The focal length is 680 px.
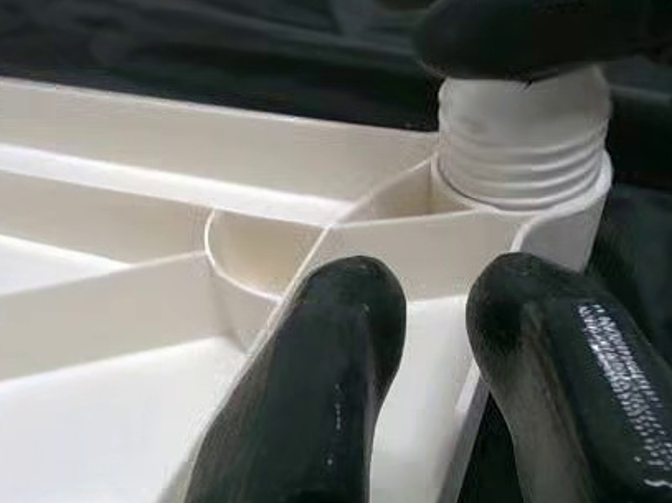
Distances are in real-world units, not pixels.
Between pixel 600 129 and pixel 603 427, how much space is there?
0.148 metres

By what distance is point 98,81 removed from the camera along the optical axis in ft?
1.167

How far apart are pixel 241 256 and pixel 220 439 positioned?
0.155m

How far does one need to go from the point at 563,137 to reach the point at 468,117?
2.7 centimetres

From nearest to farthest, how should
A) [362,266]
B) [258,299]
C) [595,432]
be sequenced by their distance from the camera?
[595,432] < [362,266] < [258,299]

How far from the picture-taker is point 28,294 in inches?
8.12

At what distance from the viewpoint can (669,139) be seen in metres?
0.263

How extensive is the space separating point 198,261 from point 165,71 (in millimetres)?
178

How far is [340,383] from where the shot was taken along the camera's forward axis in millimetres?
67

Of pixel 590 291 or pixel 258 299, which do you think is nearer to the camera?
pixel 590 291

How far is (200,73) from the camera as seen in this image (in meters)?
0.342

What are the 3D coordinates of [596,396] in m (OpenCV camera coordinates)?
(0.025, 0.014, 0.062)

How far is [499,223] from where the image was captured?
19.3 cm

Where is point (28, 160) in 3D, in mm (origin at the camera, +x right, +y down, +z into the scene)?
(-129, -38, 291)

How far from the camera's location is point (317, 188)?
25.0cm

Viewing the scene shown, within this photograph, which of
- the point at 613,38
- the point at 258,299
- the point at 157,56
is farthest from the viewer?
the point at 157,56

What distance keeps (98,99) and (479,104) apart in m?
0.163

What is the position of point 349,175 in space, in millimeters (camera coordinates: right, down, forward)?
(5, -27, 242)

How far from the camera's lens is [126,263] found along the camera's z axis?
9.78 inches

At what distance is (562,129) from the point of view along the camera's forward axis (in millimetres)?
180

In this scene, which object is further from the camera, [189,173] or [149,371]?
[189,173]

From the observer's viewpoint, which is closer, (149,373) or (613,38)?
(613,38)

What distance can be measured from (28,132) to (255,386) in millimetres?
263
